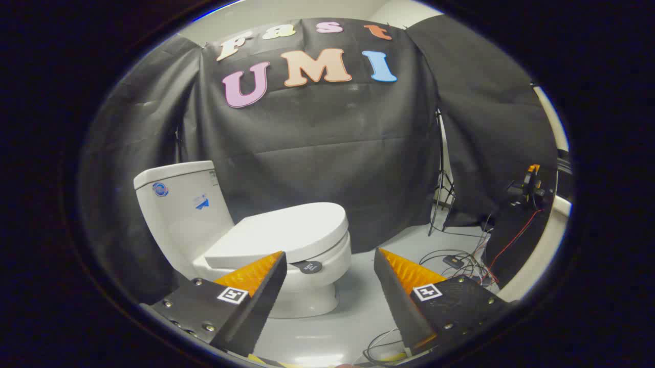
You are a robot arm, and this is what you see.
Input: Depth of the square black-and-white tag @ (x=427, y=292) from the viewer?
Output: The square black-and-white tag @ (x=427, y=292) appears at a camera distance of 6.6 centimetres.
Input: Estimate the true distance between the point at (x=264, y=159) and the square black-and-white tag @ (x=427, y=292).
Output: Between the point at (x=264, y=159) and the square black-and-white tag @ (x=427, y=292), the distance is 87.6 centimetres.
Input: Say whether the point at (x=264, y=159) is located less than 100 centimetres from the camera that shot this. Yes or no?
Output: yes
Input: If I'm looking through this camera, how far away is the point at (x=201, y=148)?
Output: From the lens, the point at (x=201, y=148) is about 72.6 centimetres away.
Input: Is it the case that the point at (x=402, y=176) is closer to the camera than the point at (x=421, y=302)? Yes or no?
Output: no
